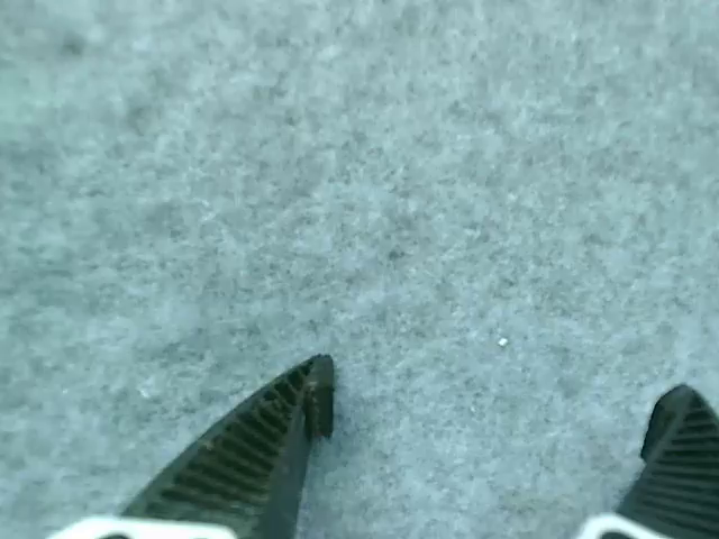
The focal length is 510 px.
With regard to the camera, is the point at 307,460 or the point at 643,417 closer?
the point at 307,460

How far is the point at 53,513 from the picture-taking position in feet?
0.365

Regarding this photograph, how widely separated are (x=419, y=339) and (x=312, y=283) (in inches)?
1.13

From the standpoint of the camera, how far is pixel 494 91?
0.121 m

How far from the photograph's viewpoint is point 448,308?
0.121m

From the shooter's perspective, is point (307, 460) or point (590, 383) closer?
point (307, 460)

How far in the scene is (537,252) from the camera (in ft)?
0.407

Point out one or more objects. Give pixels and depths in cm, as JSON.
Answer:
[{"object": "carpet", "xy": [393, 168], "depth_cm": 11.9}]

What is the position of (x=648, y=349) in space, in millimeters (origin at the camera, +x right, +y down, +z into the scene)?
(70, 20, 129)

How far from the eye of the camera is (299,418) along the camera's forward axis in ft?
0.328

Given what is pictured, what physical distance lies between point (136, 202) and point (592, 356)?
114 mm

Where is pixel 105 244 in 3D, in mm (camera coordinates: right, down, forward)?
(-58, -6, 111)

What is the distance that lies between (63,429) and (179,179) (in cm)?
6.0

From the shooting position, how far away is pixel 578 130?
125mm

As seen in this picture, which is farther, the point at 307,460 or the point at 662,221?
the point at 662,221

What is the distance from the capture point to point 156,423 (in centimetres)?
11.4

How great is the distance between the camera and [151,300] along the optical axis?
0.113 metres

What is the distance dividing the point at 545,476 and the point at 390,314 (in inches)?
2.21
